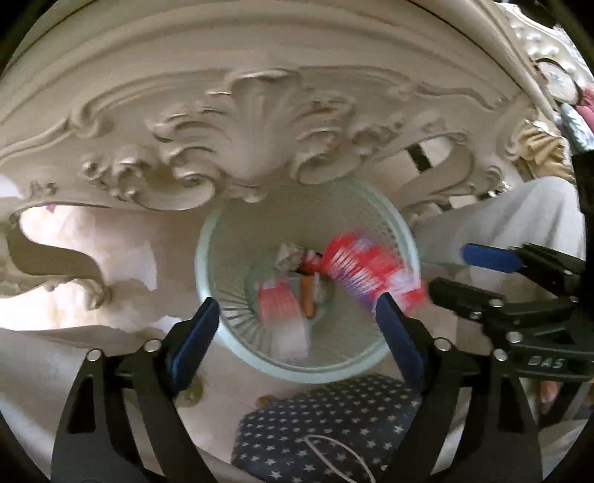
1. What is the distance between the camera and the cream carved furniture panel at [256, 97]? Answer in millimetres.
In camera coordinates, the cream carved furniture panel at [256, 97] has a depth of 96 mm.
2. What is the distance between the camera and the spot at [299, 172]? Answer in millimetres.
In camera coordinates, the spot at [299, 172] has a depth of 174 mm.
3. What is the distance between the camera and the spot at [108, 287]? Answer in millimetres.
In camera coordinates, the spot at [108, 287] has a depth of 364 mm.
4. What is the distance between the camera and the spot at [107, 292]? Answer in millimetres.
In camera coordinates, the spot at [107, 292] has a depth of 344 mm.
